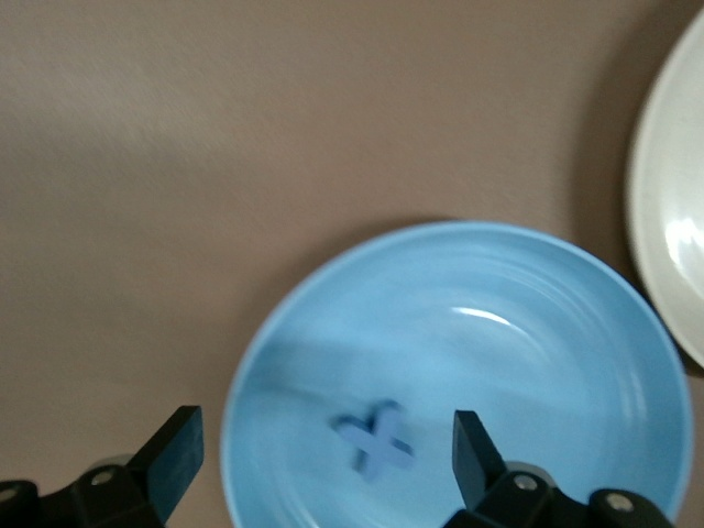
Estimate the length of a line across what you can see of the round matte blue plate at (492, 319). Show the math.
Real size ~ 18.2 cm
Edge pixels: (238, 375), (682, 375)
Size in pixels = 682 - 238 = 444 px
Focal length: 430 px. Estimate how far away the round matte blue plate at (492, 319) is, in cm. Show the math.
Distance = focal length * real size / size in pixels = 430 * 18.2 / 444 = 17.6 cm
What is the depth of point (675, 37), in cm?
18.5
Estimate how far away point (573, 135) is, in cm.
18.8
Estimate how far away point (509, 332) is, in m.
0.193
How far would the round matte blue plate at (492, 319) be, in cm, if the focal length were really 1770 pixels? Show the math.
Distance = focal length * real size / size in pixels = 1770 * 18.2 / 444 = 72.6 cm
